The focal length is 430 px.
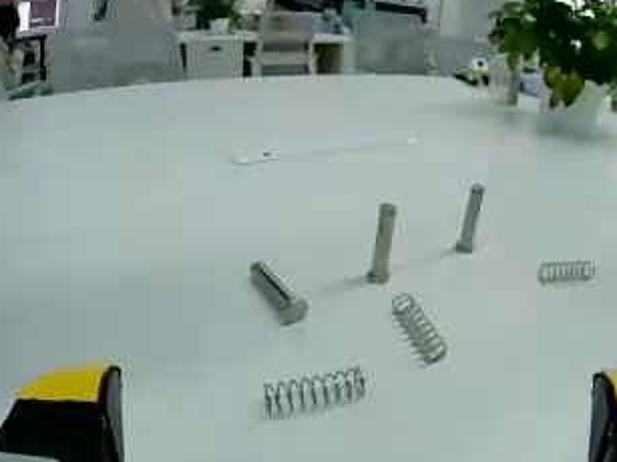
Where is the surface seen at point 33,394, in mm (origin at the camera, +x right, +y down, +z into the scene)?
(-72, 44, 88)

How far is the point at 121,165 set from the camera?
47.7 centimetres

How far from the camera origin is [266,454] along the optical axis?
0.582 feet

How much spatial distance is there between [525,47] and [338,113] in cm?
45.2

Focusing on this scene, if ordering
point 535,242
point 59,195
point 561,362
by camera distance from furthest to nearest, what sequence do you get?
point 59,195
point 535,242
point 561,362

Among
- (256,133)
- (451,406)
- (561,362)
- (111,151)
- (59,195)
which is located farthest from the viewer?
(256,133)

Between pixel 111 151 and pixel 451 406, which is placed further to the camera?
pixel 111 151

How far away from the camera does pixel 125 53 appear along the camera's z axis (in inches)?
45.16

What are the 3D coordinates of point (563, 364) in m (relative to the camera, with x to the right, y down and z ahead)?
(0.153, 0.088, 0.220)

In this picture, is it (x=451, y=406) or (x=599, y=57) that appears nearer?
(x=451, y=406)

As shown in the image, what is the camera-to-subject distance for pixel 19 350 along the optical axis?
0.691ft

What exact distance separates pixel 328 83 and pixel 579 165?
689 mm

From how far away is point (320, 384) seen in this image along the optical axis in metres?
0.217

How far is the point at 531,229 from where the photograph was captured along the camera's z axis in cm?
37.8

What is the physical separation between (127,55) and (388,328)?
123.7 centimetres

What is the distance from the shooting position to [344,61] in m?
3.191

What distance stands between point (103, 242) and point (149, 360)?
0.476 ft

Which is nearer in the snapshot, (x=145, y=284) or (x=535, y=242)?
(x=145, y=284)

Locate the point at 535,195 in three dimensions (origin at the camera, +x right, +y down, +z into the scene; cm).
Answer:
(27.0, -3.8, 45.6)

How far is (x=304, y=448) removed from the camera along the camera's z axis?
0.594ft

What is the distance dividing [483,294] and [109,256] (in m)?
0.285

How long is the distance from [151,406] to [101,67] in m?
1.181

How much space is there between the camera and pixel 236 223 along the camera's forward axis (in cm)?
37.1
